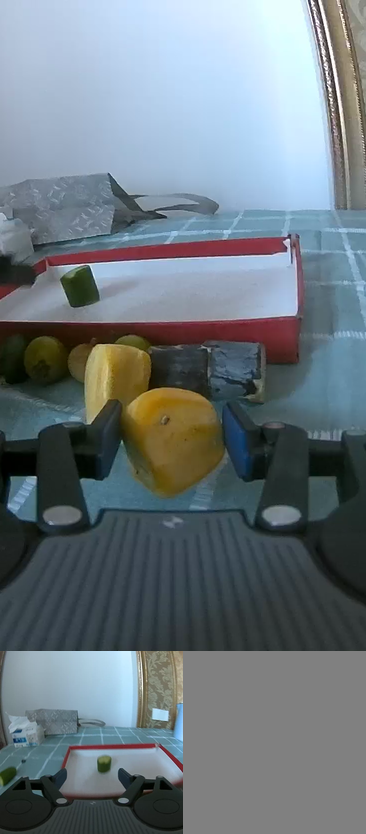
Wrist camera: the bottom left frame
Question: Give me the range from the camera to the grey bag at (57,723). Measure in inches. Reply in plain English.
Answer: The depth of the grey bag at (57,723) is 19.9 in.

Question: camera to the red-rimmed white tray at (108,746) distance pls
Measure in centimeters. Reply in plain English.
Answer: The red-rimmed white tray at (108,746) appears at a camera distance of 34.0 cm.

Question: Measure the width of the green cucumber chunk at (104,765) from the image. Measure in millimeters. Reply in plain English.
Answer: The width across the green cucumber chunk at (104,765) works out to 34 mm.

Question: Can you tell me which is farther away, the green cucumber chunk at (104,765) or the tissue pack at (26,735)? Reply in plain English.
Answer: Of the green cucumber chunk at (104,765) and the tissue pack at (26,735), the one farther from the camera is the tissue pack.

